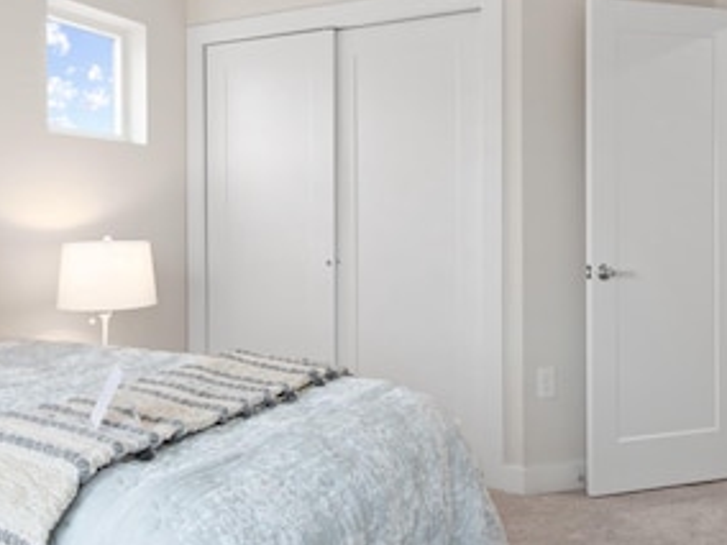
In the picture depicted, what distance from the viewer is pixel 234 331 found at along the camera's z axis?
3865 mm

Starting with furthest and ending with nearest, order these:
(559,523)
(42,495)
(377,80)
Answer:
(377,80) → (559,523) → (42,495)

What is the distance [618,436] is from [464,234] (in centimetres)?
106

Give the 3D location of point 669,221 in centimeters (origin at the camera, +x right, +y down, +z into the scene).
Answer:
(131, -23, 322)

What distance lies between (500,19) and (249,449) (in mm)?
2336

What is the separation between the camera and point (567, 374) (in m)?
3.28

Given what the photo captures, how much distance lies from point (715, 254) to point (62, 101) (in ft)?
9.75

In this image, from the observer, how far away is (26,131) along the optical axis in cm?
295

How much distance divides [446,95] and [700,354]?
1.58 m

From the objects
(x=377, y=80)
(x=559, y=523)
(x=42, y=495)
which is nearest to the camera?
(x=42, y=495)

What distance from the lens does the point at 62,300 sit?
2904 millimetres

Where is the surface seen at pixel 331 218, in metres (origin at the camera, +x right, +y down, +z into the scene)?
(-0.16, -0.27, 3.59)

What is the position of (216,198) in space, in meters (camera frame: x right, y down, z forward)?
(-0.78, -0.40, 3.86)

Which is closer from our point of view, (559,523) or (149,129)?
(559,523)

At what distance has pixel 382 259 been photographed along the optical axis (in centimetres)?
353

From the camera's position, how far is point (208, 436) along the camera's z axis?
4.95 ft

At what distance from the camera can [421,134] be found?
3392 millimetres

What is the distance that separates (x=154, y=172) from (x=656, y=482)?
2.71m

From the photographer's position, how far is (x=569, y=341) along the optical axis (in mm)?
3270

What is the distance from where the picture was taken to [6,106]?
9.37ft

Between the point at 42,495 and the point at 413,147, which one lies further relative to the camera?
the point at 413,147

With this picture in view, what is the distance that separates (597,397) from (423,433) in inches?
65.4
